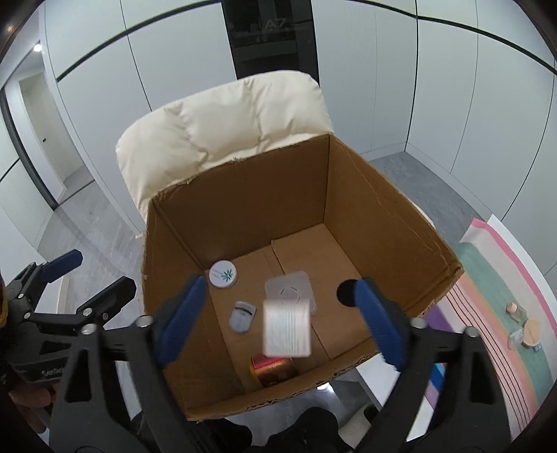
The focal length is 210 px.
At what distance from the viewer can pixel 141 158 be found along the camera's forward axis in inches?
14.26

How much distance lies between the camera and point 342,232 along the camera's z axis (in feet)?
1.32

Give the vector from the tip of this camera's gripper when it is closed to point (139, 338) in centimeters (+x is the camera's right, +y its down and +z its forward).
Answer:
(-5.2, 0.7, -7.3)

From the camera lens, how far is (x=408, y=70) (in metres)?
0.89

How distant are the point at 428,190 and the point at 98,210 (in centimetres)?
252.3

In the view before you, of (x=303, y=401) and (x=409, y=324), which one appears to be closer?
(x=409, y=324)

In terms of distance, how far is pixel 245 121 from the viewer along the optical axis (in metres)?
0.45

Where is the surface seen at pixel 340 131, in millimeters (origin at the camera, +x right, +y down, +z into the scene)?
(338, -483, 1081)

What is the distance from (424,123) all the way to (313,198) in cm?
126.4

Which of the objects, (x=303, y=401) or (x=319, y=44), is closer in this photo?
(x=303, y=401)

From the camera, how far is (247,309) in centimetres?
34.6

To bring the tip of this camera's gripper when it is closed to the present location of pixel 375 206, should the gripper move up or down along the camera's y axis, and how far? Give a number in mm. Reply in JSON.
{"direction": "up", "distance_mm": 54}

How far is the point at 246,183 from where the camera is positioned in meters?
0.32

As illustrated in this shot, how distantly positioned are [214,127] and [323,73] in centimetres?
70.4

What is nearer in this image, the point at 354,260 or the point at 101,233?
the point at 354,260

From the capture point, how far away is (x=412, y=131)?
1.22 m

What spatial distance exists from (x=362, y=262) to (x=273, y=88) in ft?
1.38

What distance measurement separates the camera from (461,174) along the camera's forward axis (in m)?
0.94

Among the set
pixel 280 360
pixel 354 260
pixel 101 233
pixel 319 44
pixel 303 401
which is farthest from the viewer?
pixel 101 233

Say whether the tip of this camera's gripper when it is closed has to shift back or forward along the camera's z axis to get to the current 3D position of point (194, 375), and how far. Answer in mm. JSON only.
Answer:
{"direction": "forward", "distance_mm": 39}

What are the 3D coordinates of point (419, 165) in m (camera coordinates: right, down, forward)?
(0.978, -0.379, 1.234)

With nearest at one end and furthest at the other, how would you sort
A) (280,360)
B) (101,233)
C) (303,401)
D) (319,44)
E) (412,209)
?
(412,209) < (280,360) < (303,401) < (319,44) < (101,233)

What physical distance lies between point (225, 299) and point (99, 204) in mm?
1923

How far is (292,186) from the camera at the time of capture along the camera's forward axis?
0.36 m

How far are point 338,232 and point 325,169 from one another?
13.3 centimetres

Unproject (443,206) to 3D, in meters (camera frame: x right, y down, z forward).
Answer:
(0.948, -0.074, 0.970)

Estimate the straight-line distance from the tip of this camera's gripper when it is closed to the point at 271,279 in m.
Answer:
0.27
